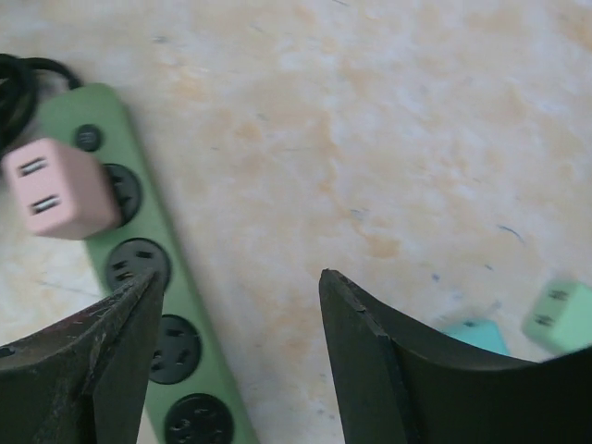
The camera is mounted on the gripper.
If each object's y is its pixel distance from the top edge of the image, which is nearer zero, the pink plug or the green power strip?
The pink plug
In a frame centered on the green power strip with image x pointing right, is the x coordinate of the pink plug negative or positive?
Negative
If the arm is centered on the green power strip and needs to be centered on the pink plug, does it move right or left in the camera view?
Left
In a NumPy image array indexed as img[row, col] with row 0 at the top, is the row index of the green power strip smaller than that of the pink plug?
No
